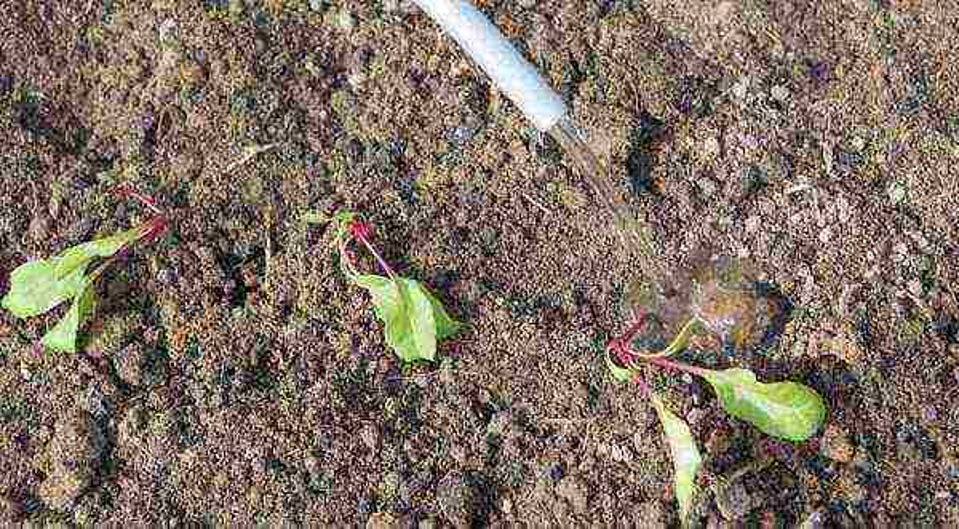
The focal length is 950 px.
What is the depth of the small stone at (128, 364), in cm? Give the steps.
Endpoints: (132, 343), (132, 385)
True size ≈ 2.1 cm
Apparent size = 385 - 343 = 42 px
Depth = focal length × true size / apparent size = 950 × 2.1 / 42 = 47.5 cm
